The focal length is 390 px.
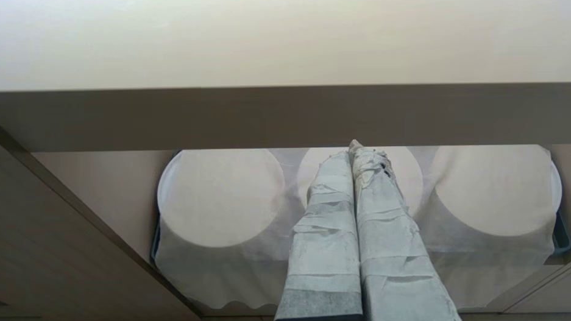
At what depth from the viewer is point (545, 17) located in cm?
35.3

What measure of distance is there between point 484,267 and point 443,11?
1.757 ft

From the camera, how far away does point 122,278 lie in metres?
0.767

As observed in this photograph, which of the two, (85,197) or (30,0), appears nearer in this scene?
(30,0)

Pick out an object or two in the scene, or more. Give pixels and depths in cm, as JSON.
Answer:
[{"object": "cabinet", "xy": [20, 218], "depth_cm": 55.8}]

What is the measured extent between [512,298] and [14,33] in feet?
3.374

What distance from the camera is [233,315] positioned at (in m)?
1.071

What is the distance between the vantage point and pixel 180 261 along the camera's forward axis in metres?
0.744

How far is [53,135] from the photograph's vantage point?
0.417 meters

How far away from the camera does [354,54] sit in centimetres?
34.4

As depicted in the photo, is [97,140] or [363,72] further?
[97,140]

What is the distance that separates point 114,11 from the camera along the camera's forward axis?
401 mm

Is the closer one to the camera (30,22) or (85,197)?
(30,22)

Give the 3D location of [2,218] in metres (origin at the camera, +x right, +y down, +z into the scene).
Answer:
(-0.382, 0.080, 0.559)

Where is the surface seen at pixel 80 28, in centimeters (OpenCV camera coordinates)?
(-19.0, -12.3, 39.0)

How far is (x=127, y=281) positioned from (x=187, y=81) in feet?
1.932

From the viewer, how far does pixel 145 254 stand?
0.731 m

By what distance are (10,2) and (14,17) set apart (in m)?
0.028
